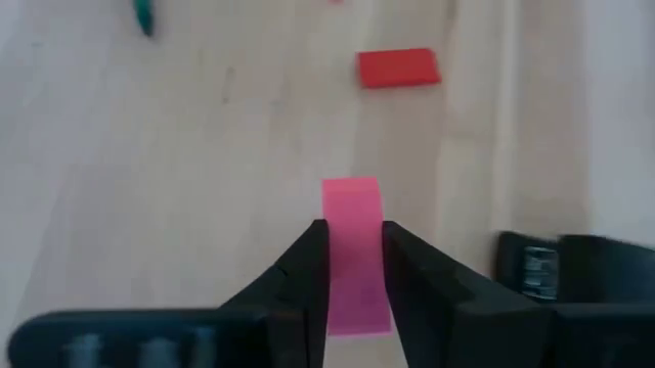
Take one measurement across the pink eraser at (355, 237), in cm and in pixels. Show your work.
Physical size ≈ 4.9 cm
Edges: (353, 178), (360, 335)
Size in pixels = √((360 - 353)² + (335 - 178)²) = 157 px
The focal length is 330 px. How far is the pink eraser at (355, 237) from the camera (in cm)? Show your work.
Depth = focal length · physical size / size in pixels = 330 · 4.9 / 157 = 10.3 cm
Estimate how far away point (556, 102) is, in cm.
22.1
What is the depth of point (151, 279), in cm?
16.5
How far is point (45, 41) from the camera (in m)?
0.18
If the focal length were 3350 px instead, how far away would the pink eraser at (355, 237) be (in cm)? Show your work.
Depth = focal length · physical size / size in pixels = 3350 · 4.9 / 157 = 104.6 cm
